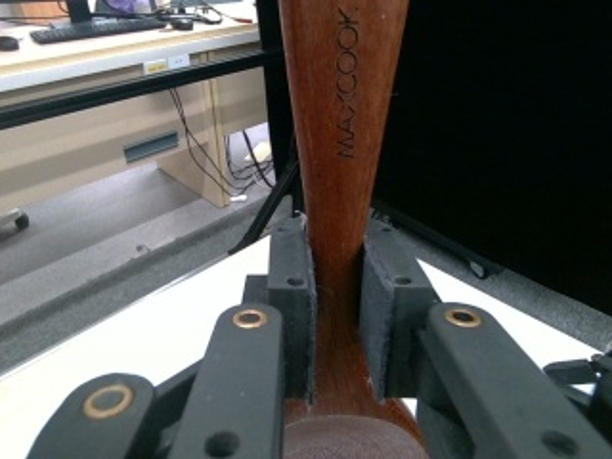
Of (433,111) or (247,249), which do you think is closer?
(247,249)

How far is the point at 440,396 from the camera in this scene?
0.071 metres

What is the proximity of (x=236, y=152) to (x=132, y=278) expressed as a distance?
810mm

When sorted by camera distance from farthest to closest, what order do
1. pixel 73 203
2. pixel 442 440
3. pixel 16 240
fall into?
1. pixel 73 203
2. pixel 16 240
3. pixel 442 440

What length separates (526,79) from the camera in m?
1.099

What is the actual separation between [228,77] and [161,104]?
0.301 meters

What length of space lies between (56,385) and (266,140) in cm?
180.2

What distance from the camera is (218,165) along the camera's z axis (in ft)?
5.836

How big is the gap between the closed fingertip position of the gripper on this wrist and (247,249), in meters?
0.549

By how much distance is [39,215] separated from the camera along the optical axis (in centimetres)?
181.2

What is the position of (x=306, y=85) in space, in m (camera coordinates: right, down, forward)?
(0.000, -0.026, 0.076)

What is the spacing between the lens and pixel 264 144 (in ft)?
7.002

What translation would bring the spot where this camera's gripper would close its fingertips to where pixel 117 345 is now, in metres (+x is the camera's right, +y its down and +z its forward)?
(-0.231, 0.132, 0.370)

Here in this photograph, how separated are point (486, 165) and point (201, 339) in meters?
1.119

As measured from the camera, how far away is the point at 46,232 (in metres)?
1.706

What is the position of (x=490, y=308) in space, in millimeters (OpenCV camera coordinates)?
(232, 100, 533)

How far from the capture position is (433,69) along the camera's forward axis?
50.17 inches

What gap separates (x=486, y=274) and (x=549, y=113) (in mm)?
681

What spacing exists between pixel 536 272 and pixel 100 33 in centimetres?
168.4

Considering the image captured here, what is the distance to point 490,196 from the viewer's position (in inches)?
53.35

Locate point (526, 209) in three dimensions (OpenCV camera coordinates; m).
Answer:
(0.670, -0.061, 1.289)

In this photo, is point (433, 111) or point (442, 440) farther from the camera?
point (433, 111)

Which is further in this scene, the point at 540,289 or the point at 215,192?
the point at 215,192

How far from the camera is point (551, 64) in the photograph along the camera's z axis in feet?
3.413

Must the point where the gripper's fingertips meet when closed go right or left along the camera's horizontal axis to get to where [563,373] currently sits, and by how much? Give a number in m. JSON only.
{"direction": "right", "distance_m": 0.239}

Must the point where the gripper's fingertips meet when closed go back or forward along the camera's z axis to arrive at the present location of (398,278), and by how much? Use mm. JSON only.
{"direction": "back", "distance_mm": 32}

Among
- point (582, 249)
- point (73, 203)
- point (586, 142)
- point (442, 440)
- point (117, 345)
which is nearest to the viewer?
point (442, 440)
